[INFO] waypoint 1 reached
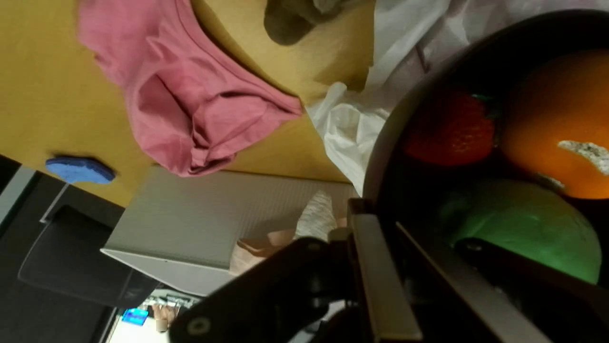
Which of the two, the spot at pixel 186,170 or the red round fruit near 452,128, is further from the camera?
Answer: It would be the spot at pixel 186,170.
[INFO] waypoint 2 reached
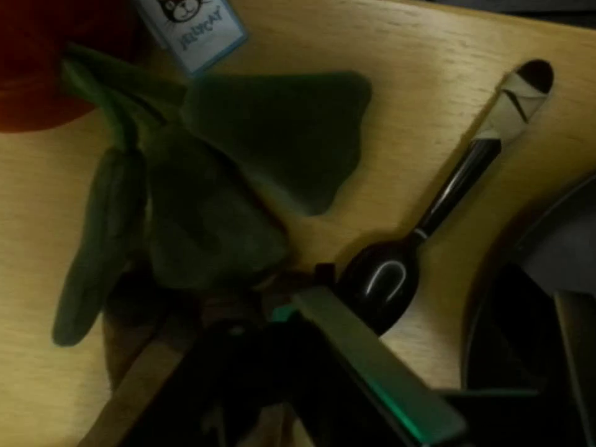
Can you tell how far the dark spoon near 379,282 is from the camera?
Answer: 8.2 inches.
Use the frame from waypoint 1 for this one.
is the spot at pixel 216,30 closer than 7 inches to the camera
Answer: no
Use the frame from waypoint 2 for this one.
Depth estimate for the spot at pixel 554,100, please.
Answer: 7.6 inches from the camera.
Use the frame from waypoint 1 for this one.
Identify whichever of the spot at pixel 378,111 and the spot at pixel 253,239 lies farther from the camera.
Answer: The spot at pixel 253,239, it's more distant.
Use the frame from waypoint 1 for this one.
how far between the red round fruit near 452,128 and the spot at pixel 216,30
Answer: Roughly 9.7 inches.
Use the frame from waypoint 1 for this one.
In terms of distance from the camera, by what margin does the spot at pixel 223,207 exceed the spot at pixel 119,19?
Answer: Around 8.4 inches, I think.
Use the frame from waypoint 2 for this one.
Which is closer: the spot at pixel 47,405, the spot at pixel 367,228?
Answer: The spot at pixel 367,228 is in front.
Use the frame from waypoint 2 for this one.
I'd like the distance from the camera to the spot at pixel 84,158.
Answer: Depth: 8.9 inches.
